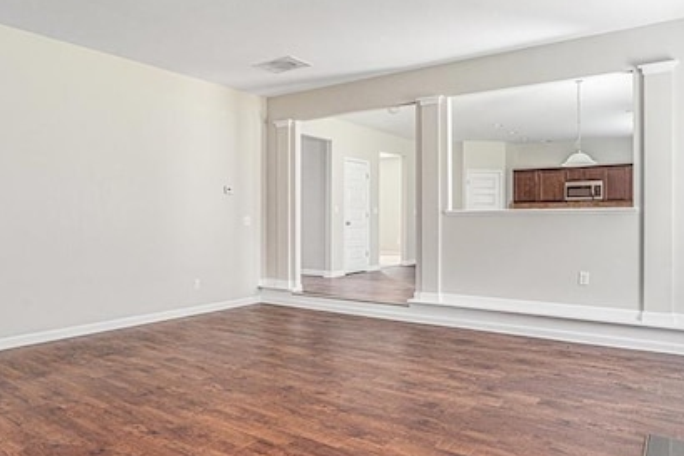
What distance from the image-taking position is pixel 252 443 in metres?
2.61

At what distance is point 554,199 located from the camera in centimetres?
870

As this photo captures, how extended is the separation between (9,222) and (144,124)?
1676 millimetres

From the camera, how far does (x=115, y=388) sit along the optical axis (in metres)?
3.40

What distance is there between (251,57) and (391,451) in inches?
157

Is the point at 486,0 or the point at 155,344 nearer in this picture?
the point at 486,0

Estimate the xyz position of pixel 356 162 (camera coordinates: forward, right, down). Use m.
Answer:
(9.42, 0.24, -1.18)

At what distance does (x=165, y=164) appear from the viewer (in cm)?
568

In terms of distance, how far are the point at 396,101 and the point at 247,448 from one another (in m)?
4.31

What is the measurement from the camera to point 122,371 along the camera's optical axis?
12.4 feet

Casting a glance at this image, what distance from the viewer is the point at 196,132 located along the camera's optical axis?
6041 millimetres

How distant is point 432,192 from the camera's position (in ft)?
18.8

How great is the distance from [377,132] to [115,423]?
316 inches

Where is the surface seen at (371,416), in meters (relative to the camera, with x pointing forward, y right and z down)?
(2.99, 0.15, 1.03)

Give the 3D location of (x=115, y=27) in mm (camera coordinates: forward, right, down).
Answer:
(4296, -1920, -1700)

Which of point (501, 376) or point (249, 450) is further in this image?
point (501, 376)

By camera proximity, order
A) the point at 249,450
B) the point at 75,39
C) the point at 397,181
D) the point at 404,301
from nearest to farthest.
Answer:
the point at 249,450
the point at 75,39
the point at 404,301
the point at 397,181

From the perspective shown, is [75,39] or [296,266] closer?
[75,39]

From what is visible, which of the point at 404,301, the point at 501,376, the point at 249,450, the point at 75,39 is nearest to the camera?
the point at 249,450

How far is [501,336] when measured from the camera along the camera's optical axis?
5071mm

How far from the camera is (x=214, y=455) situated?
248 cm

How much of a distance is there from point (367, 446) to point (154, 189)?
394cm

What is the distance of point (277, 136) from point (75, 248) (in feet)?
9.85
